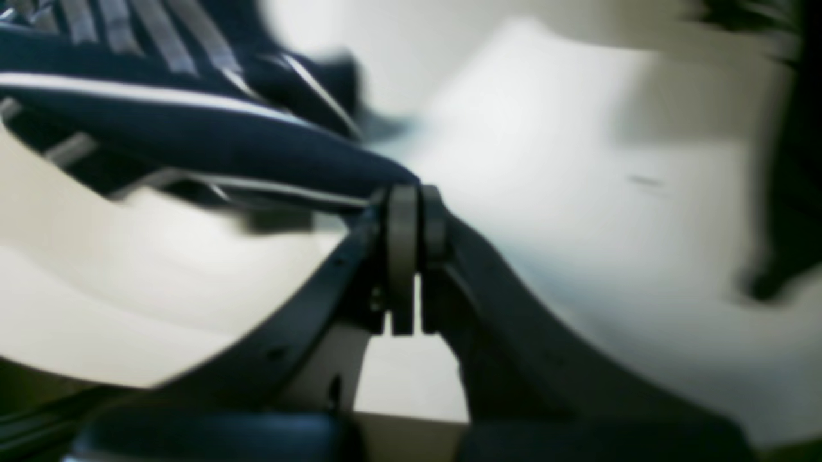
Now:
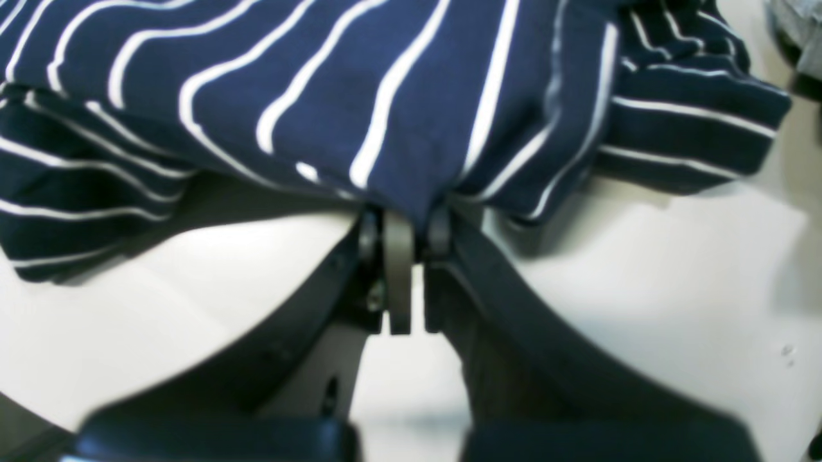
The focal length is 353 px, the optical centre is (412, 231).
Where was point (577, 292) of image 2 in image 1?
[416, 146]
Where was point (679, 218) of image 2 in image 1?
[506, 64]
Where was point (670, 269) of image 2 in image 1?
[507, 110]
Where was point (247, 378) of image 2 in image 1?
on the gripper
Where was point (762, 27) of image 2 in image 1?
out of view
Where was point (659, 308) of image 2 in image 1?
[503, 147]
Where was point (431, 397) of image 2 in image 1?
[295, 261]
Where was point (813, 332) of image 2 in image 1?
[680, 143]
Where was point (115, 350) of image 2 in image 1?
[22, 263]
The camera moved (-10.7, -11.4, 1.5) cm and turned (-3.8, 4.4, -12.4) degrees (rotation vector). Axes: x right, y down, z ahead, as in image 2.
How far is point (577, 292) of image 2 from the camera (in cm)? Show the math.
Same point in image 1: (416, 146)
Lens distortion: small
Corrected for the turn = (416, 146) rotated by (3.8, -4.4, 12.4) degrees = (410, 121)
Shift in y = 121 - 292 = -171 px
Pixels from centre = 121 - 231 = -110 px
Depth = (focal length * move down - pixels from centre * move ahead) / shift = (353 * (-11.4) - (-110) * 1.5) / (-171) = (-4024.2 - (-165)) / (-171) = -3859.2 / (-171) = 22.6 cm
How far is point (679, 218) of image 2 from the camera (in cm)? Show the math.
Same point in image 1: (506, 64)
Lens distortion: small
Corrected for the turn = (506, 64) rotated by (3.8, -4.4, 12.4) degrees = (516, 60)
Shift in x = 516 - 679 = -163 px
Pixels from centre = 516 - 412 = 104 px
Depth = (focal length * move right - pixels from centre * move ahead) / shift = (353 * (-10.7) - 104 * 1.5) / (-163) = (-3777.1 - 156) / (-163) = -3933.1 / (-163) = 24.1 cm
